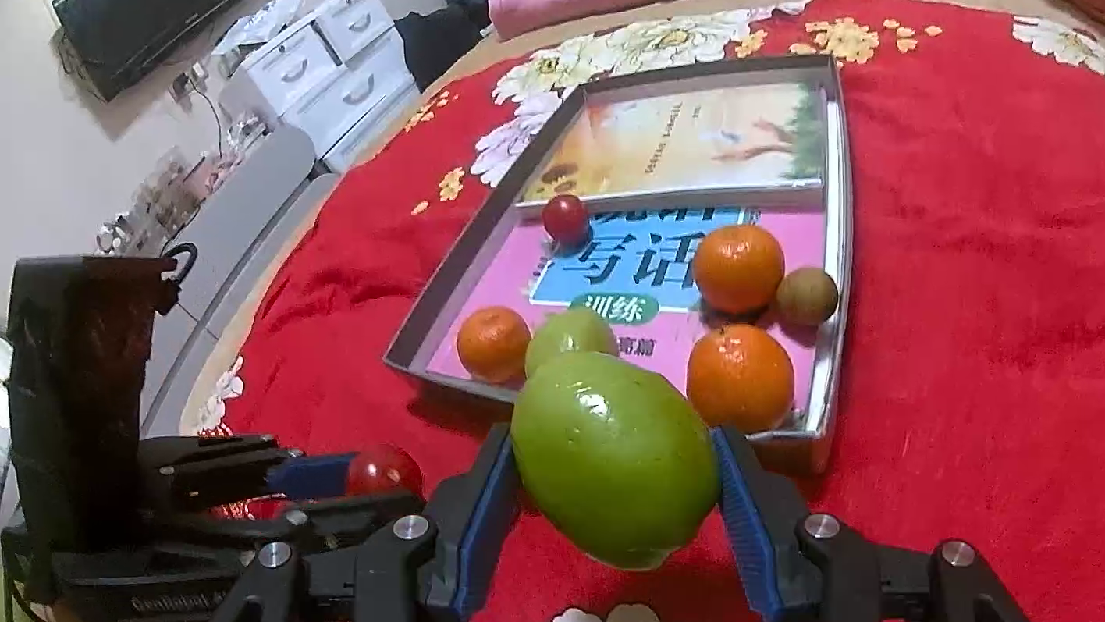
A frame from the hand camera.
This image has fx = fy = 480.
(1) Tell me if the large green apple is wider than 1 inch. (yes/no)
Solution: Yes
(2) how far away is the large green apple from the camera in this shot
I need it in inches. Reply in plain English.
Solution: Looks like 4 inches.
